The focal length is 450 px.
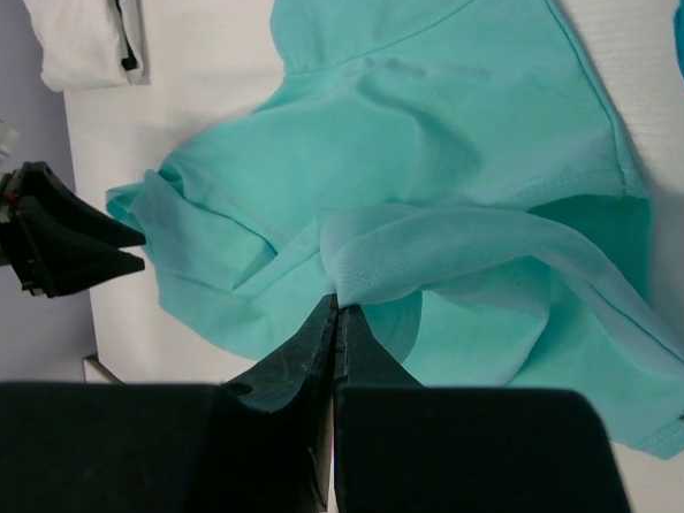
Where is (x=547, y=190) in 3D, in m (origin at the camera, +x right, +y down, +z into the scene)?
(0.104, -0.033, 0.224)

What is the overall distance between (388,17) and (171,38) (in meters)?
0.275

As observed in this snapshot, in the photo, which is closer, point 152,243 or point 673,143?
point 673,143

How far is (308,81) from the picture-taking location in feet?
1.142

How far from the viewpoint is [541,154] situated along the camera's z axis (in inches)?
9.45

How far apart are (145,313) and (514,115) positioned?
55.8 centimetres

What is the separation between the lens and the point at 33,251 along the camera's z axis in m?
0.398

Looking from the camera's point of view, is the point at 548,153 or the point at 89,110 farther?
the point at 89,110

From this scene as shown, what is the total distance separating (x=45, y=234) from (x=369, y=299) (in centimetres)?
36.6

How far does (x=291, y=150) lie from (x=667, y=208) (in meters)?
0.265

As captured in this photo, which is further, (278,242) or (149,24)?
(149,24)

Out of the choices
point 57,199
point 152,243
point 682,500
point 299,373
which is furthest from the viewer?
point 152,243

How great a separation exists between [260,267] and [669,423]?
32.3 centimetres

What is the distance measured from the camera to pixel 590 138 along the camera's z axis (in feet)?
0.739

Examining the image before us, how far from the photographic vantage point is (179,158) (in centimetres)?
47.9

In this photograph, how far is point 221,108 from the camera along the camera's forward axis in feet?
1.405

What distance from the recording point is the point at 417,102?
0.289 metres

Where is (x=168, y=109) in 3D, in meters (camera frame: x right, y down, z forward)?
(-0.187, -0.159, 0.490)

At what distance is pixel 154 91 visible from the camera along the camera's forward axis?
501mm

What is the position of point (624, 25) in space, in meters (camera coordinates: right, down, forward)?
(0.136, -0.111, 0.208)

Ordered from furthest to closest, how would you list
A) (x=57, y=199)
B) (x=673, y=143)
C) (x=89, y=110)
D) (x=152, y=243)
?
(x=89, y=110), (x=152, y=243), (x=57, y=199), (x=673, y=143)

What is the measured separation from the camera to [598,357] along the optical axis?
23.9 centimetres

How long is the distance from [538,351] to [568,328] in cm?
2.2
